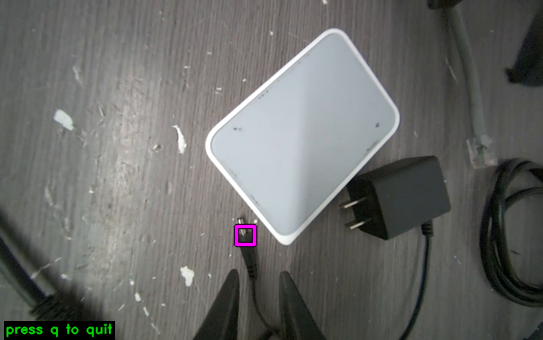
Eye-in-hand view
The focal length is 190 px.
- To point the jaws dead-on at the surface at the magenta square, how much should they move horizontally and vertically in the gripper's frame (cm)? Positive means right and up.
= -0.8, +0.0
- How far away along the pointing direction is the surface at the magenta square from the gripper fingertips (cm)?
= 2.8
